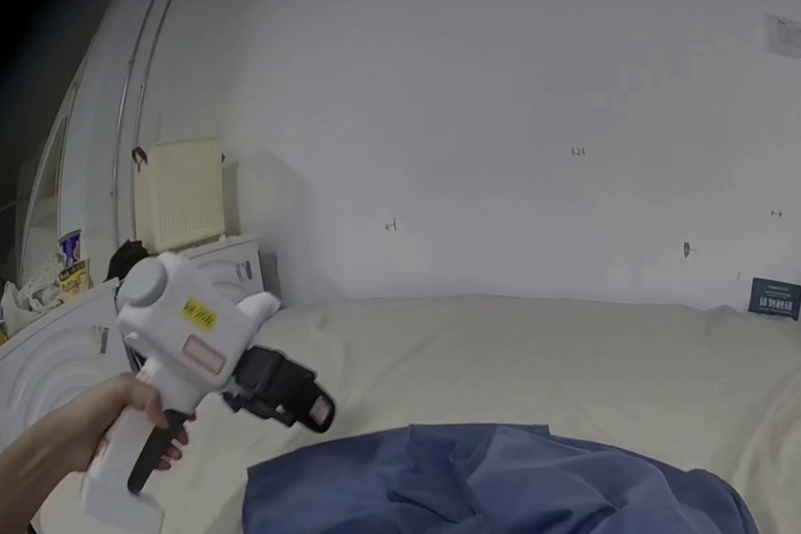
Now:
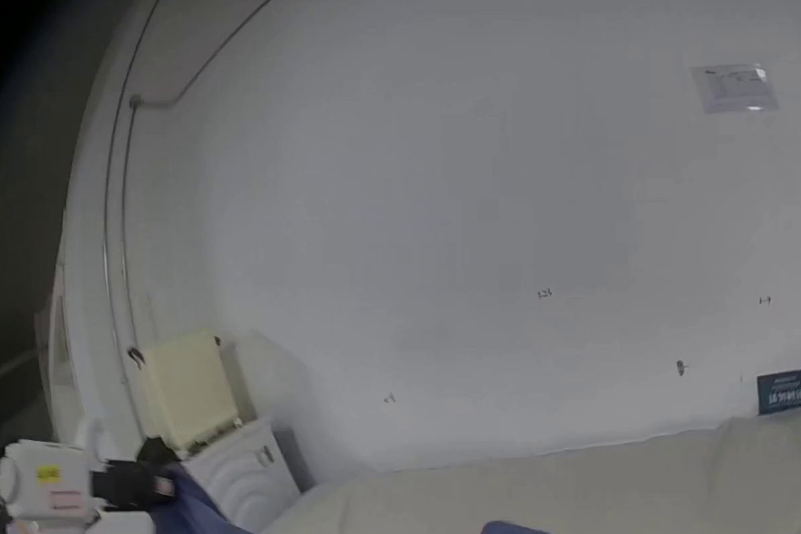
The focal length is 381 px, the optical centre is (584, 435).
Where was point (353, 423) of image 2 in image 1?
[344, 248]
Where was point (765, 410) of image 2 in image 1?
[754, 309]
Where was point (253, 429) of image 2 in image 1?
[239, 241]
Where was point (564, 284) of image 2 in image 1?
[598, 148]
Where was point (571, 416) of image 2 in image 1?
[571, 271]
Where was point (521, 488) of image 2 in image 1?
[516, 310]
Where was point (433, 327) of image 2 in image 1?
[458, 161]
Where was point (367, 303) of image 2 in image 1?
[396, 130]
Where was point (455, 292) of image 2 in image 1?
[491, 134]
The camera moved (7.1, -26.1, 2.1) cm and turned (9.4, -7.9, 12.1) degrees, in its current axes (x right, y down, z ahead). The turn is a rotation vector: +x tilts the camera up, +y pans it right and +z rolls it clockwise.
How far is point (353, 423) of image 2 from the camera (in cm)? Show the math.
Same point in image 1: (344, 248)
Lens distortion: too large to triangulate
Depth ≈ 131.2 cm
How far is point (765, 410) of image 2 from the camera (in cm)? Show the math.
Same point in image 1: (754, 309)
Lens distortion: too large to triangulate
Depth ≈ 106.5 cm
